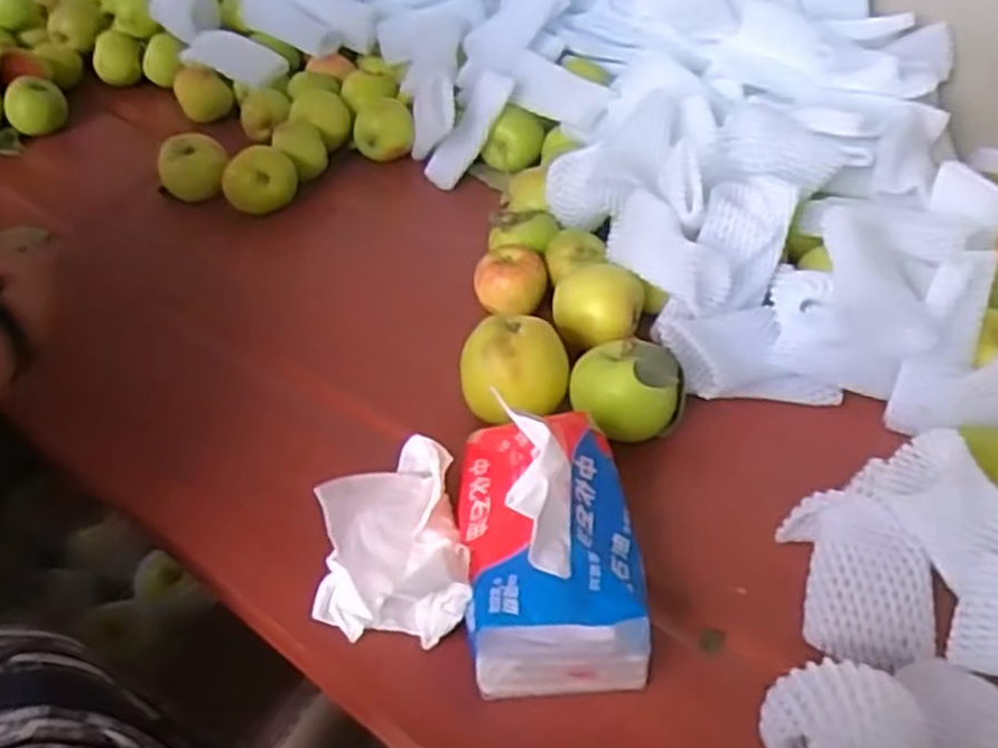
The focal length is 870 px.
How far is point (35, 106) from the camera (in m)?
0.926
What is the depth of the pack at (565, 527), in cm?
46.7
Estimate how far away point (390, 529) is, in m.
0.463
